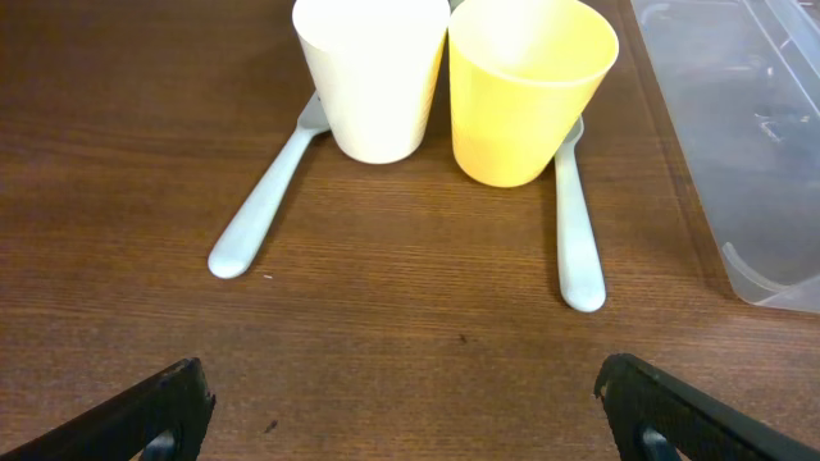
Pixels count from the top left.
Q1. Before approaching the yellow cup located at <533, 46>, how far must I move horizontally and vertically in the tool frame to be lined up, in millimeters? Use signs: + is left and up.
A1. (-66, 64)

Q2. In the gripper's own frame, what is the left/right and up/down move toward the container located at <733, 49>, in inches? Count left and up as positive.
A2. (-9.9, 2.3)

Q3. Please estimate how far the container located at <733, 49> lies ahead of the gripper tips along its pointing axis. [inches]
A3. 11.1

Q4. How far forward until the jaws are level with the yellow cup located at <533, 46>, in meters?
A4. 0.174

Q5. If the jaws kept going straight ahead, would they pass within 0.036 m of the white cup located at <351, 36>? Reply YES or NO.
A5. NO

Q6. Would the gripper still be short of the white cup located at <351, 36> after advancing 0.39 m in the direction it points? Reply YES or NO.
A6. NO

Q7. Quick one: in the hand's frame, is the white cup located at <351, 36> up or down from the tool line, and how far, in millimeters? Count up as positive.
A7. 69

